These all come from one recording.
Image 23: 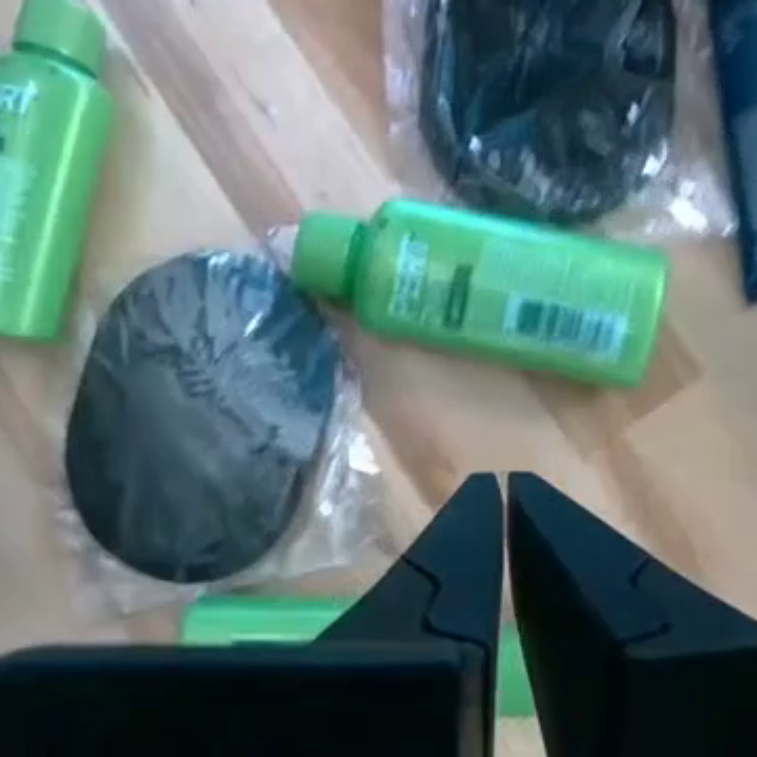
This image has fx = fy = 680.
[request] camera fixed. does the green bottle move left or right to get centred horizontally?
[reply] left
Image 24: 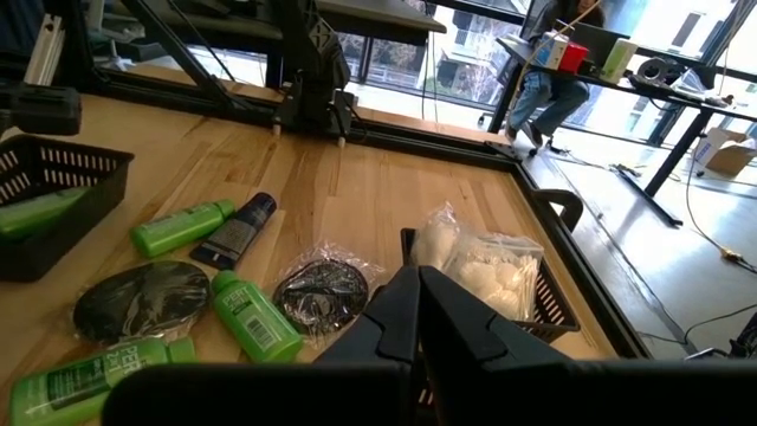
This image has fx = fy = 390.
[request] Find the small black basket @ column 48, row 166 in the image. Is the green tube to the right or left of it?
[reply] right
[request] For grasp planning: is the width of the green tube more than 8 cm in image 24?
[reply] Nope.
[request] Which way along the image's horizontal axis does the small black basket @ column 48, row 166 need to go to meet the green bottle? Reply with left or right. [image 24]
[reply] right
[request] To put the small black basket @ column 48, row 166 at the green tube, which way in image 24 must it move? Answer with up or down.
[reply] down
